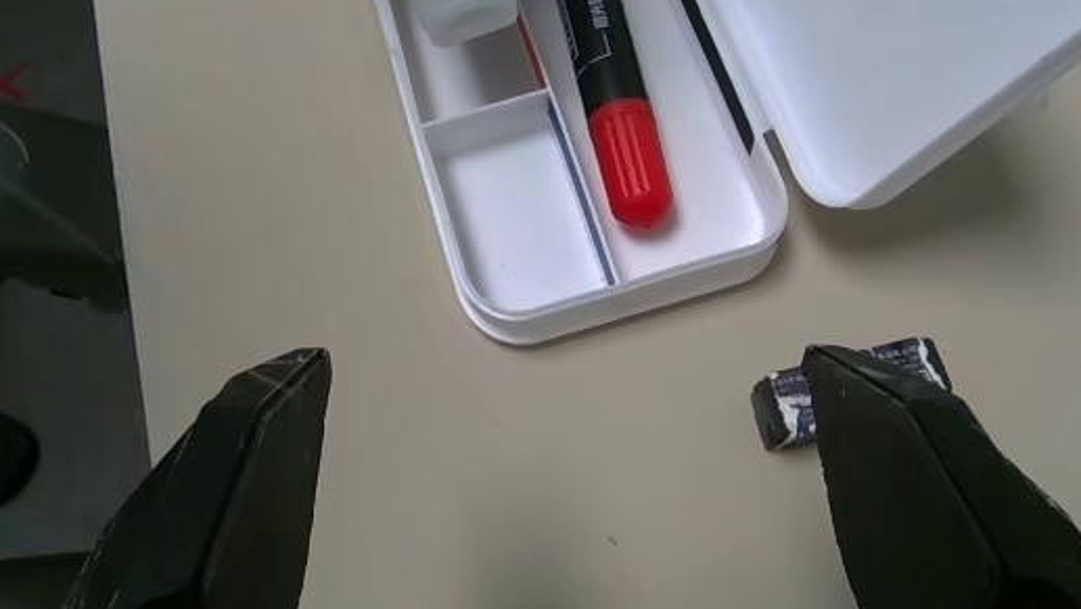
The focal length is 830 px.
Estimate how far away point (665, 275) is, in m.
0.199
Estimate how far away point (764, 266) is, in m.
0.209
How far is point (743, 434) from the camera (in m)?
0.196
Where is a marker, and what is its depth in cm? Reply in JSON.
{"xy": [626, 137], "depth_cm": 21.2}
